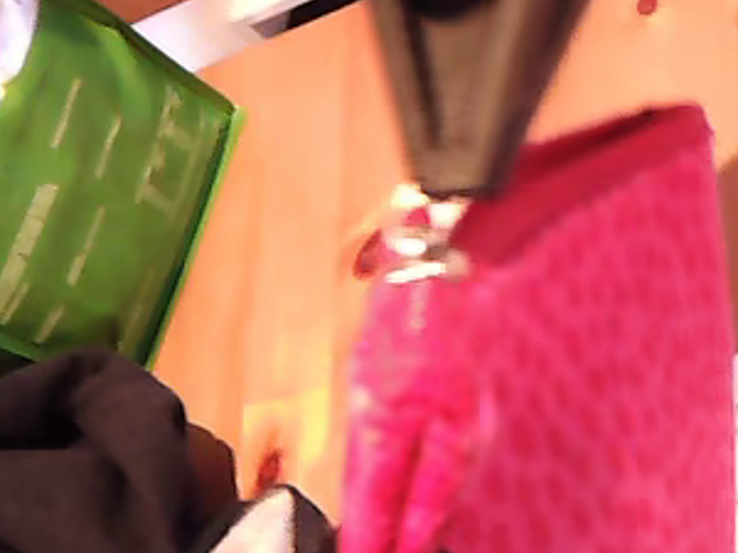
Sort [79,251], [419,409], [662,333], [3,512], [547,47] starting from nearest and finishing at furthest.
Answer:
1. [419,409]
2. [547,47]
3. [662,333]
4. [3,512]
5. [79,251]

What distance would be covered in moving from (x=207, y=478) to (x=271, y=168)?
16.7 centimetres

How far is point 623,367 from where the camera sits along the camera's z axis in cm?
16.8

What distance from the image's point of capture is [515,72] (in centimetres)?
13.9

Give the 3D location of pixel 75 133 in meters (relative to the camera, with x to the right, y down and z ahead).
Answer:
(-0.132, -0.064, 0.500)

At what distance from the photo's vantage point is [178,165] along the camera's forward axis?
55.2 cm

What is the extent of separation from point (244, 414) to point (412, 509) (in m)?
0.405

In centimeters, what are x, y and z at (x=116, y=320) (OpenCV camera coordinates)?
(-11.9, 2.1, 52.3)

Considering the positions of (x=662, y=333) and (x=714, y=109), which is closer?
(x=662, y=333)

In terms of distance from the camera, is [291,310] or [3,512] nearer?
[3,512]

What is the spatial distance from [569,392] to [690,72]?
332 mm

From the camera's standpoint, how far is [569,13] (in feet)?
0.461

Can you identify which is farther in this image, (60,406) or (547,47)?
(60,406)

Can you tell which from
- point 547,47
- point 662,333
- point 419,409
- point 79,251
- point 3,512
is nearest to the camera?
point 419,409

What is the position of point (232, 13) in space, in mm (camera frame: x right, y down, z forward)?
(-144, -276, 1178)

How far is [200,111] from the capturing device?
1.868ft

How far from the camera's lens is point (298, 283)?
518 millimetres

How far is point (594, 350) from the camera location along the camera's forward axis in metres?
0.160

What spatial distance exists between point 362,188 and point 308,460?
13.3cm

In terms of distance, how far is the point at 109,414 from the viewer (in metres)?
0.449

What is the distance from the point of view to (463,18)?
140 millimetres
